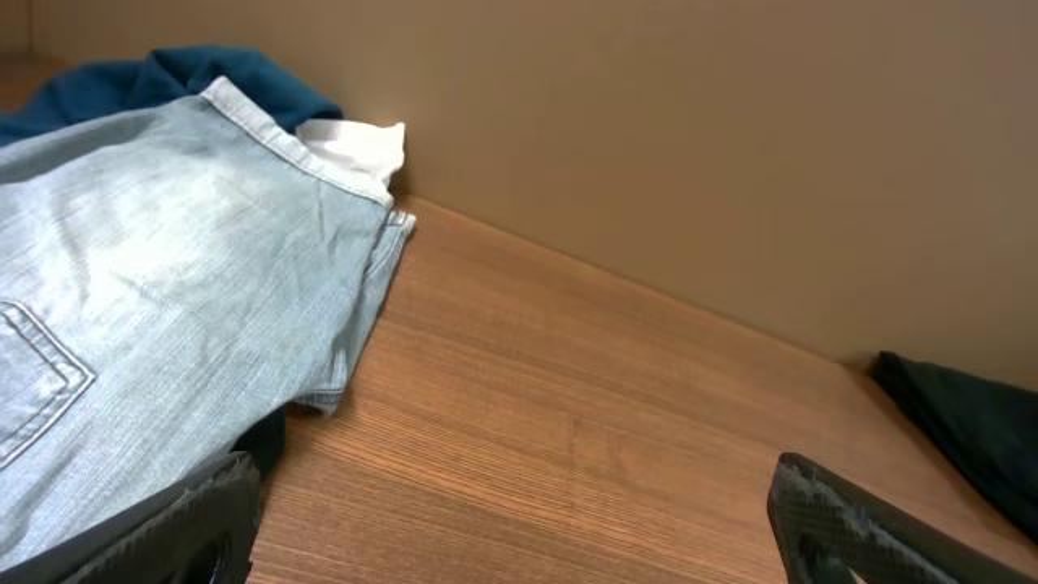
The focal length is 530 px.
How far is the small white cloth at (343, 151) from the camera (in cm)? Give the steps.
True span ~ 9.1 cm
Endpoints: (311, 150), (403, 155)
Span in pixels = sqrt((403 - 311)**2 + (155 - 150)**2) = 92 px
Depth = focal length * true span / span in pixels = 530 * 9.1 / 92 = 52.4 cm
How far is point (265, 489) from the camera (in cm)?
25.5
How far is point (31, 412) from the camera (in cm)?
20.5
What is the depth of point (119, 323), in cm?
25.0
